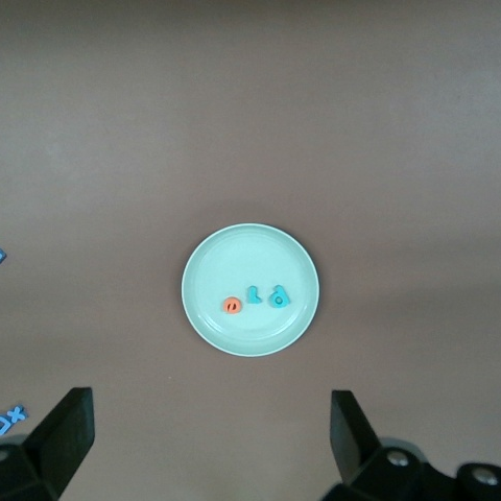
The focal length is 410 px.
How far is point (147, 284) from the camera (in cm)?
61.6
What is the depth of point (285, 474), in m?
0.66
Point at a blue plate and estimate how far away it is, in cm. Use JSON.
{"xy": [251, 282], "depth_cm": 60.3}
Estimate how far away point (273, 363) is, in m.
0.63
